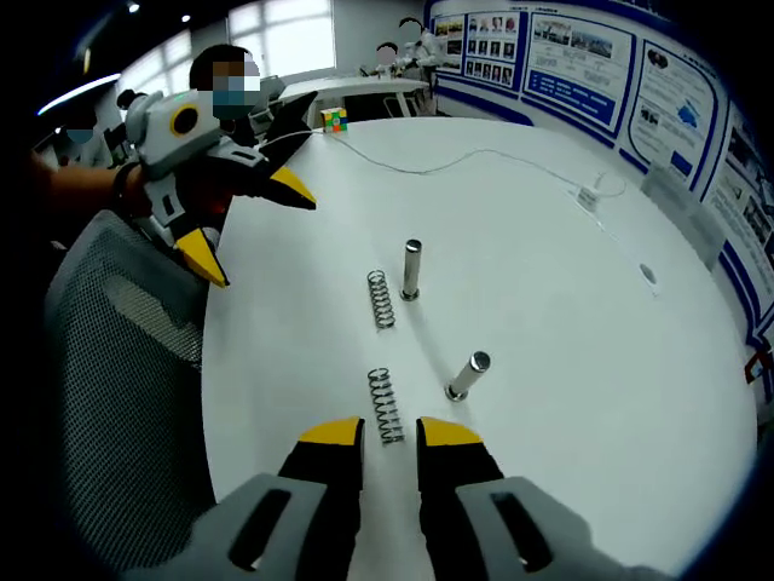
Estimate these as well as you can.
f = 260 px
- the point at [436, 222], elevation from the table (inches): 0
